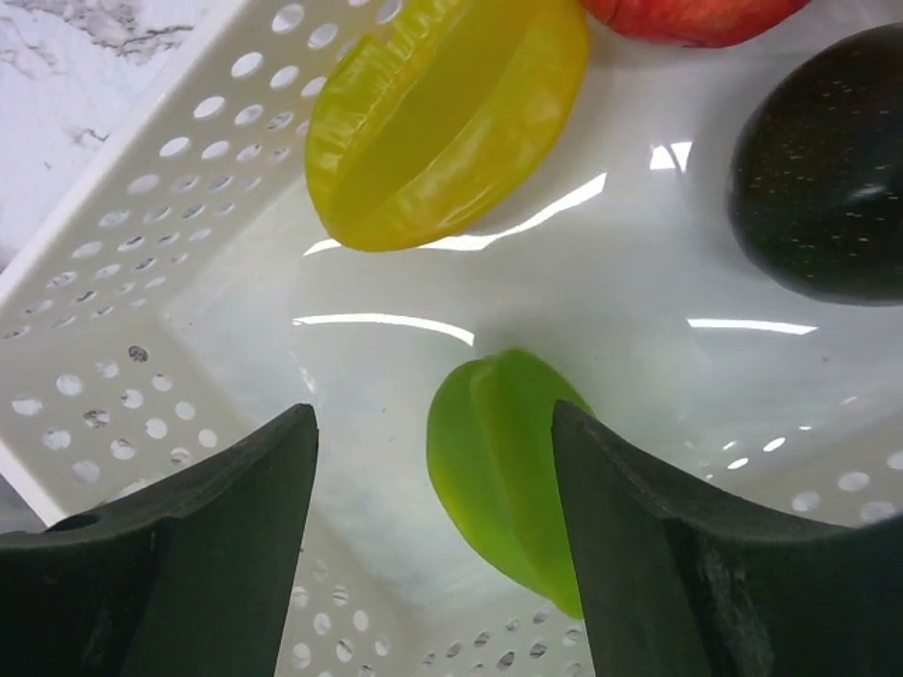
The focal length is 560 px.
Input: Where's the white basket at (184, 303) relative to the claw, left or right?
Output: Hmm, left.
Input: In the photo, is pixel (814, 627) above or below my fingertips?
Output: In the photo, pixel (814, 627) is below the fingertips.
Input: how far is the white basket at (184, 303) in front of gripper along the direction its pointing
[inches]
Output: 3.3 in more.
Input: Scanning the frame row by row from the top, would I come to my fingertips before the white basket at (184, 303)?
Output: No.
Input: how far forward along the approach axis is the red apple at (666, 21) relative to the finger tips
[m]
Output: Around 0.049 m forward.
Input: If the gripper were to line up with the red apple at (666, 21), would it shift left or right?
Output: Going by the photo, right.
